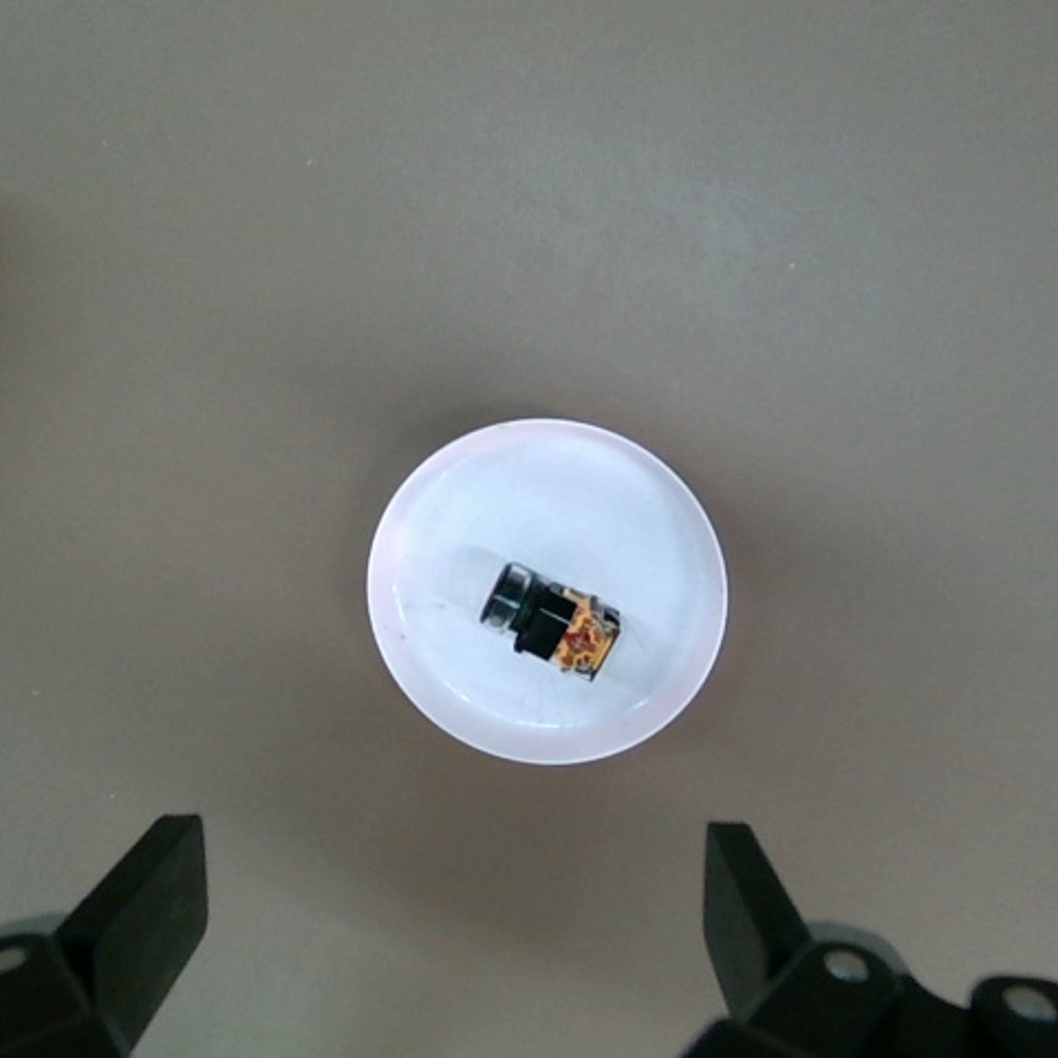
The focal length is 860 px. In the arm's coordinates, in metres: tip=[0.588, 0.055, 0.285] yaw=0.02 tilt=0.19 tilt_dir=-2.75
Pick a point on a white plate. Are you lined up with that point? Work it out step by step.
White plate: at (569, 501)
Spot straight below the gripper: (588, 549)
Gap right in the image: about -0.010 m
Gap up in the image: about 0.024 m
Image right, in the arm's axes = (cos(yaw), sin(yaw)) = (cos(0.02), sin(0.02)) = (1.000, 0.020)
Image up, in the arm's axes = (-sin(yaw), cos(yaw)) = (-0.020, 1.000)
Move = gap right * image right + gap up * image up = -0.010 * (1.000, 0.020) + 0.024 * (-0.020, 1.000) = (-0.010, 0.024) m
New position = tip + move = (0.588, 0.055) + (-0.010, 0.024) = (0.578, 0.079) m
Distance to move = sqrt((-0.010)^2 + 0.024^2) = 0.026 m
Lined up (within 0.02 m)? 0.026 >= 0.02, so no
